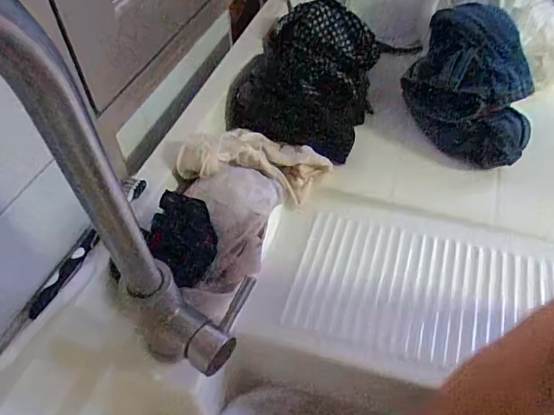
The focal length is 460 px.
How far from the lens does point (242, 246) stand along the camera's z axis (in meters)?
0.511

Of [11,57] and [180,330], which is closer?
[11,57]

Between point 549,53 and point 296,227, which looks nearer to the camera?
point 296,227

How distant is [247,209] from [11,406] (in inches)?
11.47

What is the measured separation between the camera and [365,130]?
706mm

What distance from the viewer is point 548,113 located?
30.99 inches

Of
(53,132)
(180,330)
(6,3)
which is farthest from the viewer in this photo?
(180,330)

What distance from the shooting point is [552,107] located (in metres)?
0.781

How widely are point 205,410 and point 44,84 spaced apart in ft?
1.295

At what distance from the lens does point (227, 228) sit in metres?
0.518

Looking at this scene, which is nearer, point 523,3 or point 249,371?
point 249,371

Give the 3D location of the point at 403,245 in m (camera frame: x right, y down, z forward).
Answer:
(0.154, 0.046, 0.554)

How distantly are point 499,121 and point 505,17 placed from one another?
0.179m

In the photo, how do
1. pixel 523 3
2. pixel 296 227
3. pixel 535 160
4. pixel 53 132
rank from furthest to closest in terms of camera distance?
1. pixel 535 160
2. pixel 523 3
3. pixel 296 227
4. pixel 53 132

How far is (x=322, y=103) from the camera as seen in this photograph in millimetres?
706

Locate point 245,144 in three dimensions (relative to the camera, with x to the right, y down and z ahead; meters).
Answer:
(-0.041, -0.080, 0.585)

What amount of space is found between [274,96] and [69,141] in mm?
479

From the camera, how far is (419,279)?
531 mm

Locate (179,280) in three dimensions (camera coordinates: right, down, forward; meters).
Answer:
(-0.104, 0.077, 0.487)

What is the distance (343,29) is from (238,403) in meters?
0.572

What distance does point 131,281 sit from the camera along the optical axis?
364mm

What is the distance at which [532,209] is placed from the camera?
89.9 centimetres

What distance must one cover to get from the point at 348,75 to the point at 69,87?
548 millimetres
